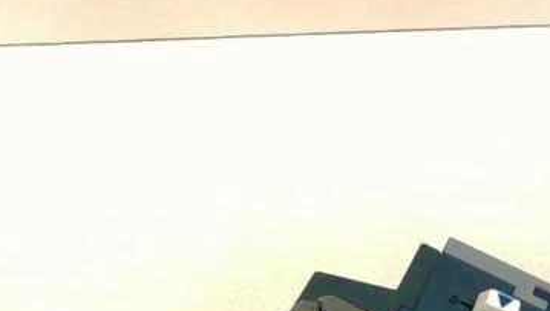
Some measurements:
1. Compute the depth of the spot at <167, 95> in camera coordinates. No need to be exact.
Around 19 inches.
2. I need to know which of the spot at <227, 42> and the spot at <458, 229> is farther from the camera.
The spot at <227, 42> is further.
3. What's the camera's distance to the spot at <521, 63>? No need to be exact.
I'd estimate 21 inches.
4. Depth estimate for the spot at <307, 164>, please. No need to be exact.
It's 18 inches away.
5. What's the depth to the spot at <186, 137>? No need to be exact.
It's 18 inches away.
